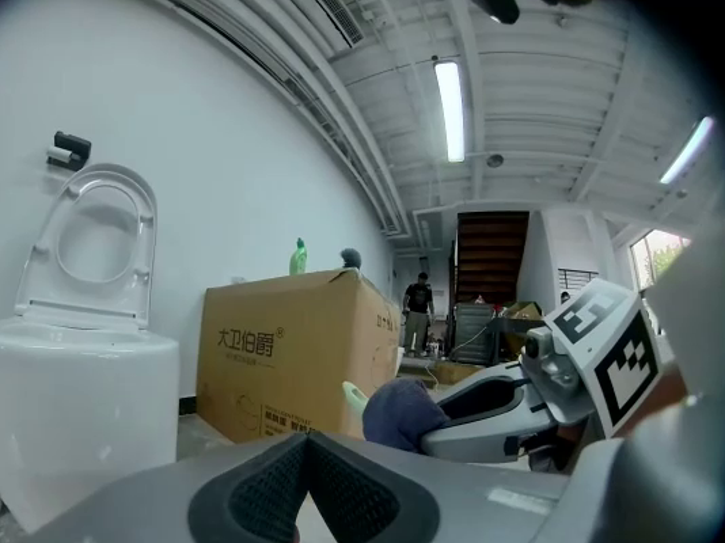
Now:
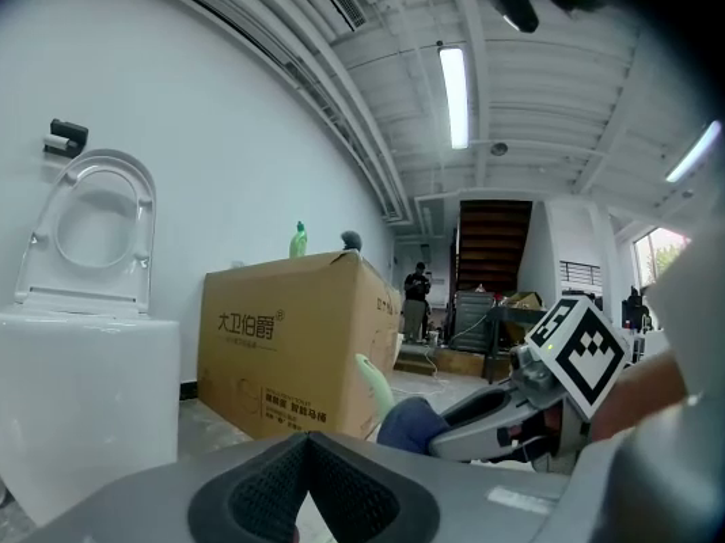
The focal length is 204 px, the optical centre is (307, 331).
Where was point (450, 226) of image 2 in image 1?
[448, 238]
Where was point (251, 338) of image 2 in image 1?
[251, 355]
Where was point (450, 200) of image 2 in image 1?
[447, 213]
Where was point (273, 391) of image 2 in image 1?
[273, 409]
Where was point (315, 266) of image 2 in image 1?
[315, 284]
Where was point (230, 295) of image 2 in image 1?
[230, 311]
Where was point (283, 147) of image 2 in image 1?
[283, 163]
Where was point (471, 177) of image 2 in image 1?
[468, 189]
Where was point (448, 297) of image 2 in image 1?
[448, 309]
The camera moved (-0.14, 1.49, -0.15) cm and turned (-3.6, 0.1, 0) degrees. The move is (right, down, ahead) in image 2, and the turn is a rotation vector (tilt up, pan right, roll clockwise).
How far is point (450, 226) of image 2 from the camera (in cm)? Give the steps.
Match in image 1: (448, 238)
Lens distortion: too large to triangulate
Depth ~ 332.9 cm
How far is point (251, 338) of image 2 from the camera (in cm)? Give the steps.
Match in image 1: (251, 355)
Lens distortion: small
Without the rotation = (251, 355) rotated by (3.6, -0.1, 0) degrees = (251, 342)
Shift in y = 342 - 338 = 4 px, too small to triangulate
Depth ~ 70.3 cm
